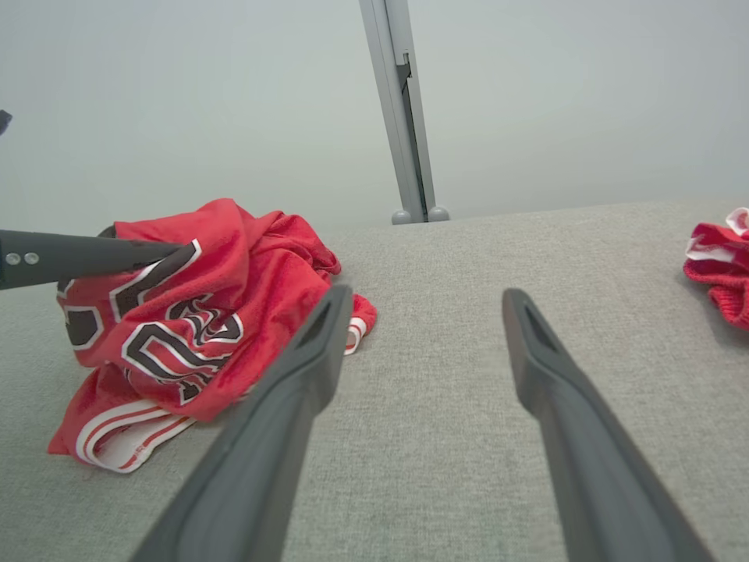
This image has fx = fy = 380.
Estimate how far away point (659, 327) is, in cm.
23.8
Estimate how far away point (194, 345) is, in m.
0.200
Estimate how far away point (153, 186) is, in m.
0.732
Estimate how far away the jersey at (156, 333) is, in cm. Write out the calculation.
Real size ≈ 17.5 cm
Edges: (55, 453), (256, 217)
Size in pixels = √((256 - 55)² + (453 - 217)²) = 310 px
Depth = focal length · real size / size in pixels = 380 · 17.5 / 310 = 21.5 cm
